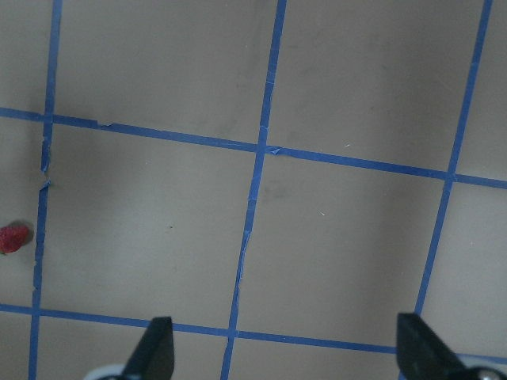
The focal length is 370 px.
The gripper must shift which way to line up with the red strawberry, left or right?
Going by the photo, left.
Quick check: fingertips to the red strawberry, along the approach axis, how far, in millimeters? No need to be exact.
About 250mm.
